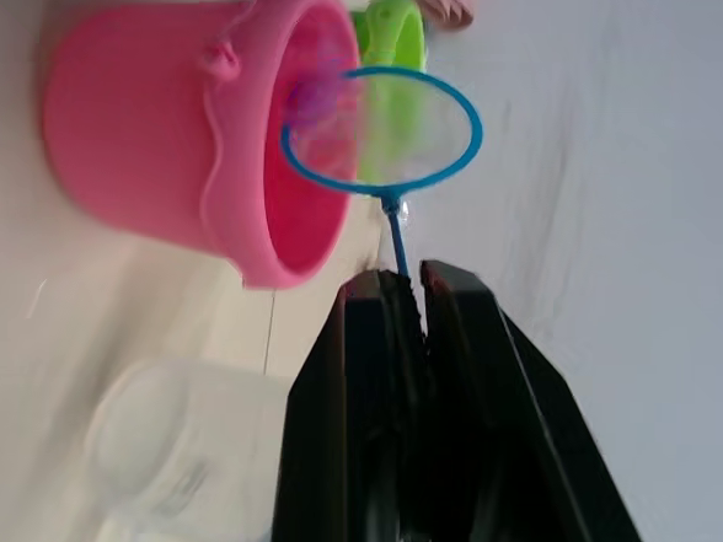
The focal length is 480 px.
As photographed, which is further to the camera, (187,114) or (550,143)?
(550,143)

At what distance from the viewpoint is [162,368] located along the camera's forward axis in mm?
248

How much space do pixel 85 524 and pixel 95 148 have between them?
0.18 metres

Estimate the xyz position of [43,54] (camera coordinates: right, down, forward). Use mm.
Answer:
(-109, -74, 162)

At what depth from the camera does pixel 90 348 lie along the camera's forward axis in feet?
0.70

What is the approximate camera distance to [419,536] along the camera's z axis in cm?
6.6

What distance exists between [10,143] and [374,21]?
20.8 cm

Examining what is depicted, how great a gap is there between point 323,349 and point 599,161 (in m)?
0.66

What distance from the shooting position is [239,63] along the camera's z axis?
5.41 inches

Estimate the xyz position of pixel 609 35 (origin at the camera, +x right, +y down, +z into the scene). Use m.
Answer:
(0.327, -0.311, 0.633)

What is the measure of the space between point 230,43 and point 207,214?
0.168ft

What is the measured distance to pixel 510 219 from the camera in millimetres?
652

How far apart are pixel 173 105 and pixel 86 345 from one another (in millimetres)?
126

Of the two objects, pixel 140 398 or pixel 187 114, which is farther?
pixel 140 398

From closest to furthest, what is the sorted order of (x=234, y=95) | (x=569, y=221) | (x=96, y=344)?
(x=234, y=95) → (x=96, y=344) → (x=569, y=221)

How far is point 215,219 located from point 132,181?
0.04 m

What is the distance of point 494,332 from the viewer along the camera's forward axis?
0.07 m

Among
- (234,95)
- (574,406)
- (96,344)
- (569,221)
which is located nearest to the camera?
(574,406)

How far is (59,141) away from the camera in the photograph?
0.545 feet

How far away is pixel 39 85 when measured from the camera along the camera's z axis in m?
0.16

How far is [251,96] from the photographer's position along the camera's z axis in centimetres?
13.9

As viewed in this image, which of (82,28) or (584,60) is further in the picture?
(584,60)

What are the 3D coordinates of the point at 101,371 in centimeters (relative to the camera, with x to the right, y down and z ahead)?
(-12.2, 4.7, 22.3)
